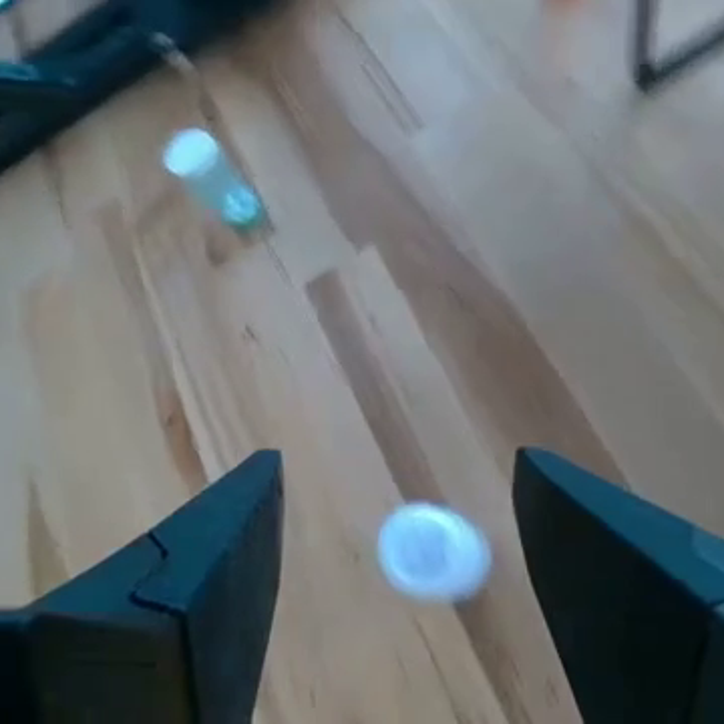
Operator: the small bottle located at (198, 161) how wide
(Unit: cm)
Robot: 2.7
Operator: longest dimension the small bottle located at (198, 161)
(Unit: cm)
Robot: 6.8
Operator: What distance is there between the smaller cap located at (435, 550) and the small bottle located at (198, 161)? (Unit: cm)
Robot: 22.3
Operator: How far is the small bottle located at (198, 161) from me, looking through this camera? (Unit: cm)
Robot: 32.9
